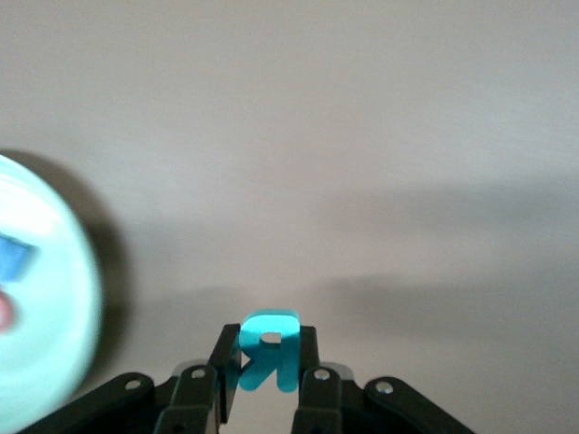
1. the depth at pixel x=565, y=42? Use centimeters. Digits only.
22.6
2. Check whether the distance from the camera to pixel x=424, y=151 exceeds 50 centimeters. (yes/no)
no
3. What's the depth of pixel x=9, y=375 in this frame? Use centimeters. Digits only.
25.9
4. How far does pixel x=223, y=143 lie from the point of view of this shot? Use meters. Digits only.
0.246
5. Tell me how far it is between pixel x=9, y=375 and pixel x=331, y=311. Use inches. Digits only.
9.3
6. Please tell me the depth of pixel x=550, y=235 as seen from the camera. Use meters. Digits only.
0.233
